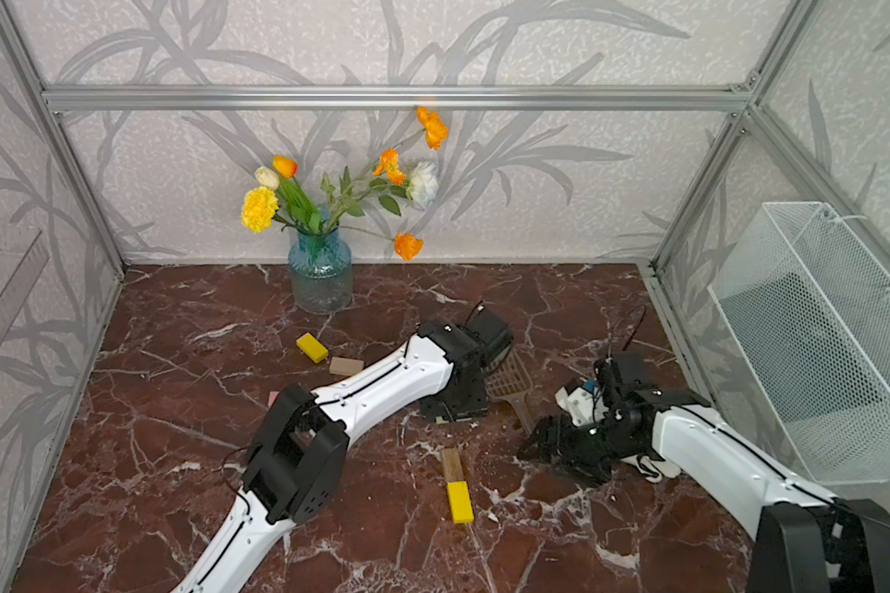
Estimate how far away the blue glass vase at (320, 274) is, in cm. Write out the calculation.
True size ≈ 12.3 cm
Edge pixels: (288, 274), (353, 274)
Size in pixels = 353 - 288 = 65 px
Focal length ≈ 570 px
Depth = focal length · true size / size in pixels = 570 · 12.3 / 65 = 107.9 cm
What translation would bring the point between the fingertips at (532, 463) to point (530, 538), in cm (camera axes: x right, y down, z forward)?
-0.5, 11.4, -0.4
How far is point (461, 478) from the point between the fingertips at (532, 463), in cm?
11.6
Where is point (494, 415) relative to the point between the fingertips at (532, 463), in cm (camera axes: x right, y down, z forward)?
-3.0, -5.0, 12.9
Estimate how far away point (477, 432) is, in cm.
98.4
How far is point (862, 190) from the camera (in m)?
0.784
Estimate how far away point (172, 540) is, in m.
0.864
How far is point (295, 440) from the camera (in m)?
0.633
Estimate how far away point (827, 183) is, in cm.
82.1
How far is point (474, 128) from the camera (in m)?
1.036
